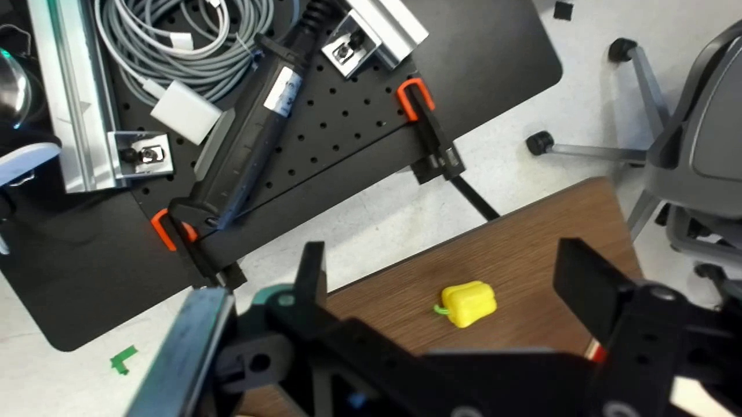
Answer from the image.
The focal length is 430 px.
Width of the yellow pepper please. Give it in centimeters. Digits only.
6.6
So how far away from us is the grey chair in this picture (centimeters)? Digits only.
82.1
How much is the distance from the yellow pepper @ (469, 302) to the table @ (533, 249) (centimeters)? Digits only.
12.2
